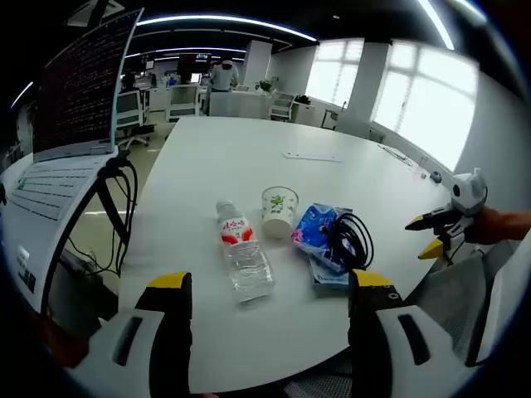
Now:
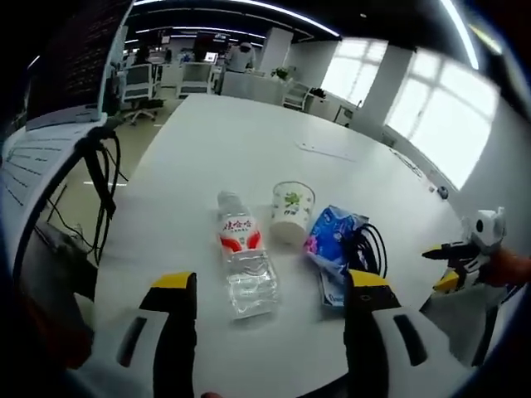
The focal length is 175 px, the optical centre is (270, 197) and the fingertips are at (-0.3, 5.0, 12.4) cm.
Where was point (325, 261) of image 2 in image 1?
[312, 248]
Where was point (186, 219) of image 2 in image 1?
[190, 227]
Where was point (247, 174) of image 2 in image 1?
[239, 186]
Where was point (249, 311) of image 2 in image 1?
[249, 295]
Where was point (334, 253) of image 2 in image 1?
[320, 241]
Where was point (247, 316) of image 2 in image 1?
[248, 299]
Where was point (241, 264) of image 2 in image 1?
[239, 258]
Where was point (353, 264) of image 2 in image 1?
[339, 250]
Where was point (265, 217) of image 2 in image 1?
[257, 219]
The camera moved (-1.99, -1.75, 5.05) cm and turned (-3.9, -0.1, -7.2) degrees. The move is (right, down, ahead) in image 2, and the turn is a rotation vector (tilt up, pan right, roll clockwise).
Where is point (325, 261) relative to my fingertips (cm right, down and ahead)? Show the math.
Match in image 1: (312, 248)
Lens distortion: too large to triangulate
Depth by eye ~ 21.7 cm
Right of the camera ~ 7.4 cm
Down from the camera ~ 8.6 cm
From the fingertips = (right, down, depth) - fingertips = (7.4, 8.6, 21.7) - (-0.3, 5.0, 12.4) = (7.7, 3.6, 9.3) cm
If I closed now, would that point be between the fingertips? no
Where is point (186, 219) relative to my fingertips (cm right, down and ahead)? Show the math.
Match in image 1: (190, 227)
Lens distortion: small
Corrected for the turn = (190, 227) rotated by (3.9, 0.1, 7.2) degrees = (189, 205)
Parallax in y = 205 - 219 = -14 px
Pixels from centre = 205 - 197 = 8 px
Depth = (focal length * move down - pixels from centre * move ahead) / parallax = (175 * (-1.75) - 8 * 5.05) / (-14) = (-306.25 - 40.4) / (-14) = -346.65 / (-14) = 24.8 cm
Right of the camera ~ -13.2 cm
Down from the camera ~ 3.3 cm
From the fingertips = (right, down, depth) - fingertips = (-13.2, 3.3, 24.8) - (-0.3, 5.0, 12.4) = (-12.9, -1.7, 12.4) cm
If I closed now, would that point be between the fingertips? no
